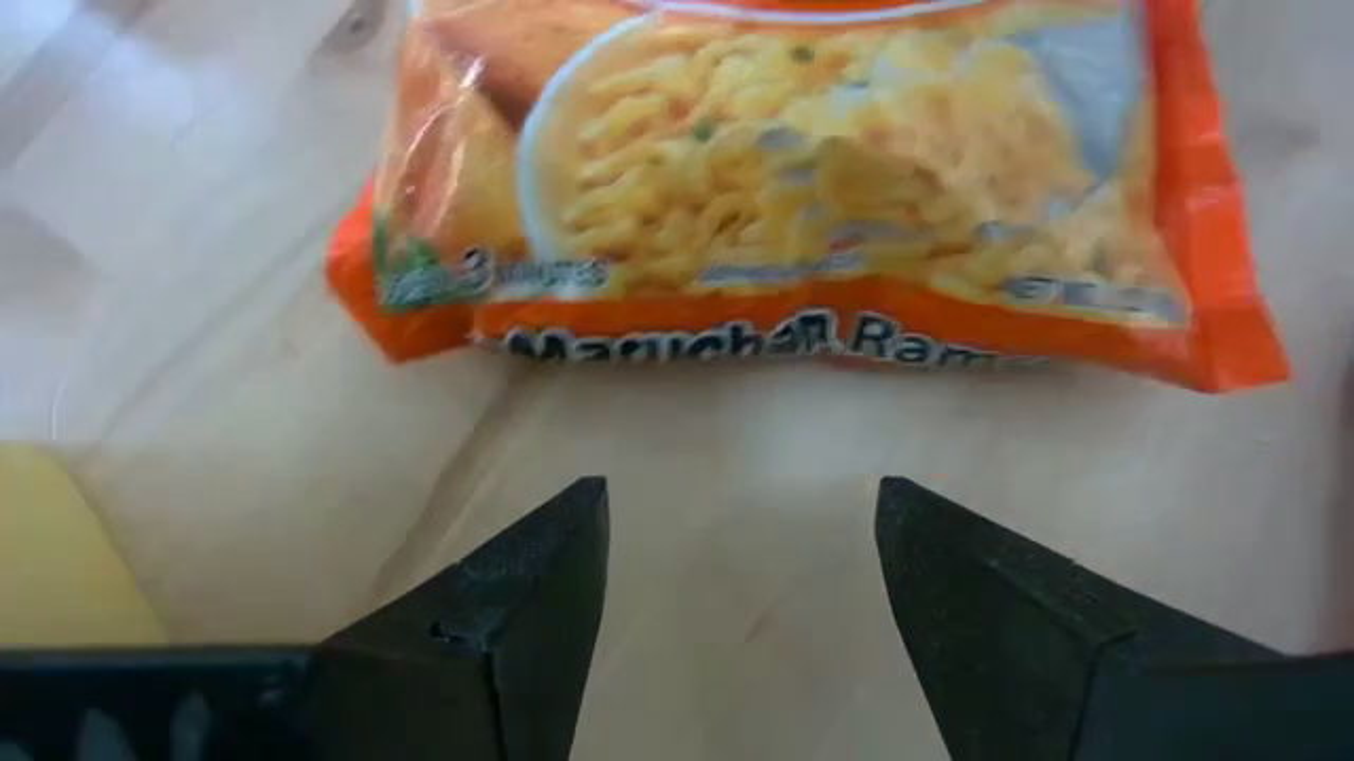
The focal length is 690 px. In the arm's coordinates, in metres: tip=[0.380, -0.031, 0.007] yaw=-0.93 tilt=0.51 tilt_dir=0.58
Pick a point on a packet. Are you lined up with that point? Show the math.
Packet: at (915, 182)
Where the gripper would land: (737, 505)
Gap right in the picture ~ 0.021 m
Gap up in the picture ~ 0.044 m
Picture right, in the arm's axes = (cos(yaw), sin(yaw)) = (cos(-0.93), sin(-0.93)) = (0.598, -0.802)
Picture up, in the arm's axes = (-sin(yaw), cos(yaw)) = (0.802, 0.598)
Move = gap right * picture right + gap up * picture up = 0.021 * (0.598, -0.802) + 0.044 * (0.802, 0.598) = (0.048, 0.009) m
Goal = tip + move = (0.380, -0.031) + (0.048, 0.009) = (0.428, -0.022) m
Distance to move = sqrt(0.048**2 + 0.009**2) = 0.049 m
Lined up (within 0.02 m)? 0.049 >= 0.02, so no
